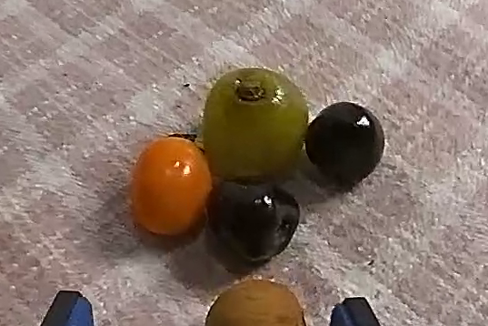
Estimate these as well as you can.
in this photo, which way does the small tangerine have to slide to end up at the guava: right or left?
right
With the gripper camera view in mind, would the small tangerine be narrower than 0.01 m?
nope
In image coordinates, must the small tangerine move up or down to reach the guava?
up
